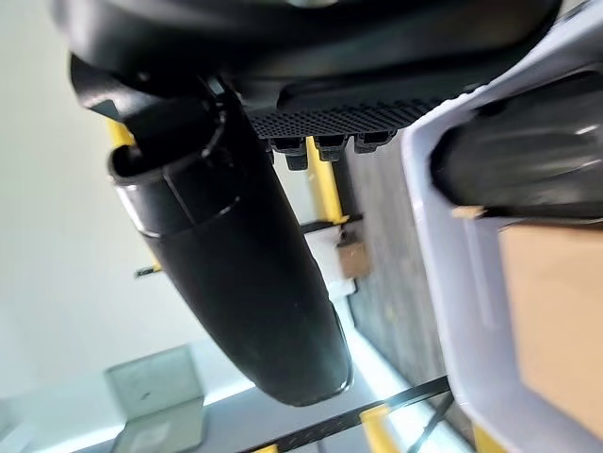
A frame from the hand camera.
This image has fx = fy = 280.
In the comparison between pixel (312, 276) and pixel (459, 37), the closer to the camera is pixel (459, 37).
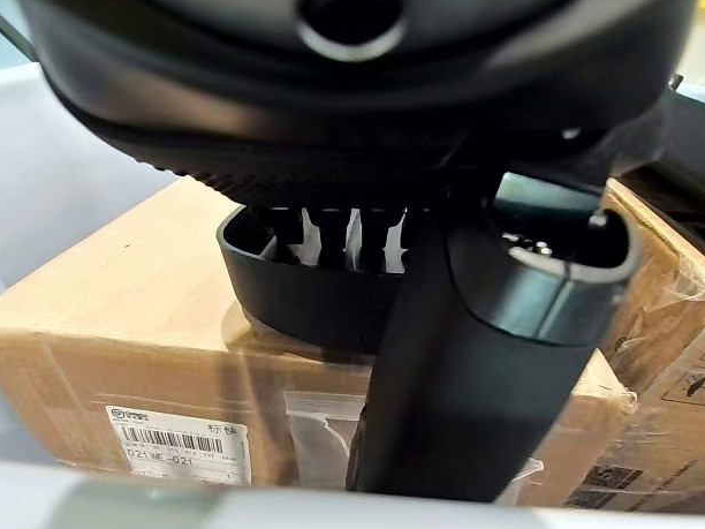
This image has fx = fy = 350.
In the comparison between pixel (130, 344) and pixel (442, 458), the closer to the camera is pixel (442, 458).
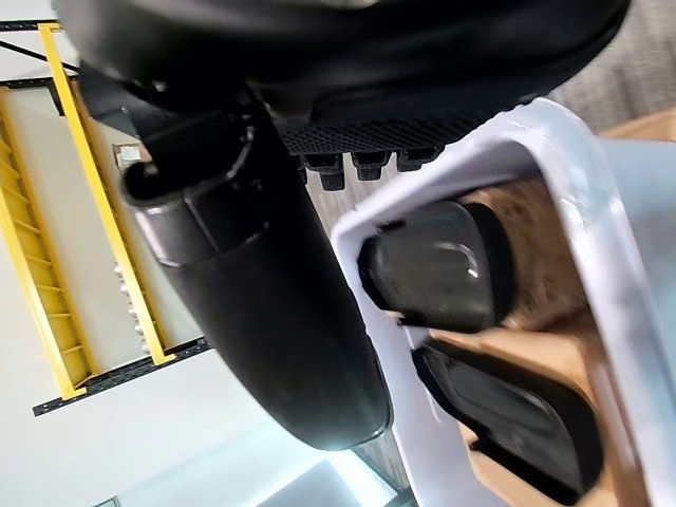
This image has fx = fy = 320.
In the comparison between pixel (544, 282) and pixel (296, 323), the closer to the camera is pixel (296, 323).
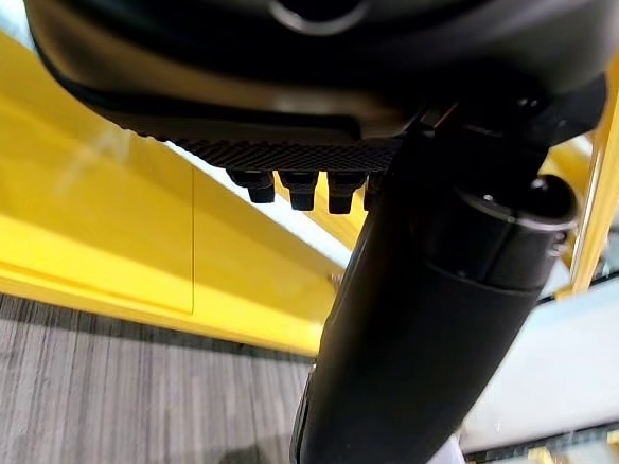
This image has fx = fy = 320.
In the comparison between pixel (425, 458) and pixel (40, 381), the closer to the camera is pixel (425, 458).
